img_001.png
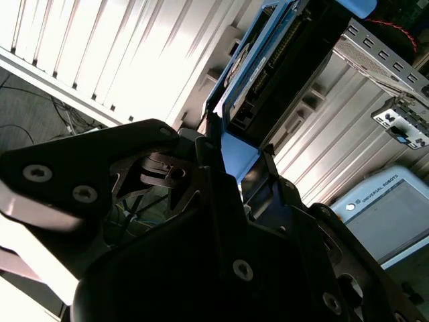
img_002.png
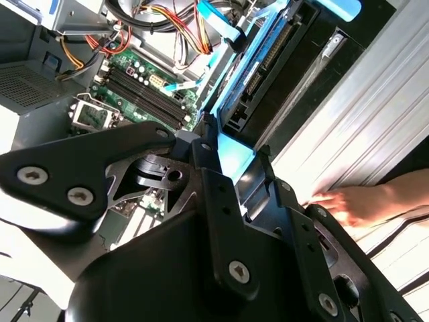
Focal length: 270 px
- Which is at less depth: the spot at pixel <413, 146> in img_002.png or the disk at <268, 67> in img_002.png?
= disk at <268, 67> in img_002.png
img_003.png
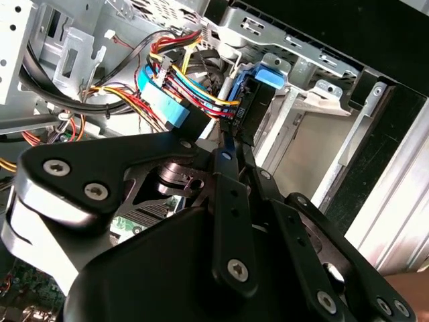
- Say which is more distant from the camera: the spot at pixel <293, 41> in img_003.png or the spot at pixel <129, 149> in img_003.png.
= spot at pixel <293, 41> in img_003.png
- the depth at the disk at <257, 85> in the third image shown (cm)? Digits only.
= 16.3
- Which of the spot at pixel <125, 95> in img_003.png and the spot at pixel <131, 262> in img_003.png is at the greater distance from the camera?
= spot at pixel <125, 95> in img_003.png
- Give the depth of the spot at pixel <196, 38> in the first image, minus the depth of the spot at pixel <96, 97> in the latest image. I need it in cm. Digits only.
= 13.3
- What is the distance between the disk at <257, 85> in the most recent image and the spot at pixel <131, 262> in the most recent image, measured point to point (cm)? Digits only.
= 13.2
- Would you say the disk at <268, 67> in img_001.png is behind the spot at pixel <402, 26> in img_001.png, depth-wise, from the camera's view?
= no
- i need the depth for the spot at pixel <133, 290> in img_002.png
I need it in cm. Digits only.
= 5.6
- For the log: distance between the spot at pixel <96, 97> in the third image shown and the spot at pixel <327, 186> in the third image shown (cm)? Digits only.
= 27.3
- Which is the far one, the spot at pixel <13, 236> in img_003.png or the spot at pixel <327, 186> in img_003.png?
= spot at pixel <327, 186> in img_003.png
